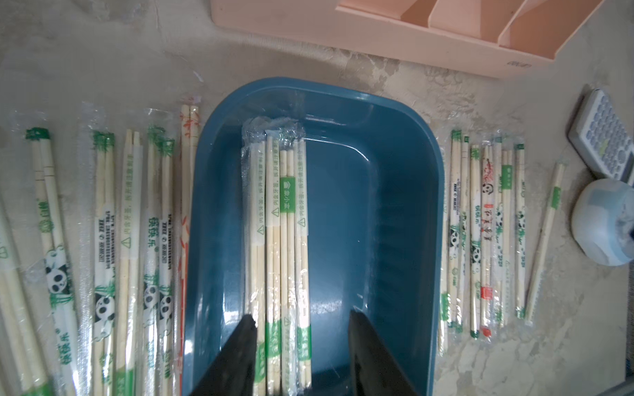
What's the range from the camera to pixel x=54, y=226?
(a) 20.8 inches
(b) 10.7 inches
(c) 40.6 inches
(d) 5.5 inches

(d) 5.5 inches

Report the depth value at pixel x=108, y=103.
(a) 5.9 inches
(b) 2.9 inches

(a) 5.9 inches

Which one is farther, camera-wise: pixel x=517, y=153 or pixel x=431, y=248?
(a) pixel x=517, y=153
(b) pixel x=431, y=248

(a) pixel x=517, y=153

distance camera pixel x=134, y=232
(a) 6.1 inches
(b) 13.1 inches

(a) 6.1 inches

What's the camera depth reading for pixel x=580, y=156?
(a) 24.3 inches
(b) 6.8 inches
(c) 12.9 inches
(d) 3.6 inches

(c) 12.9 inches

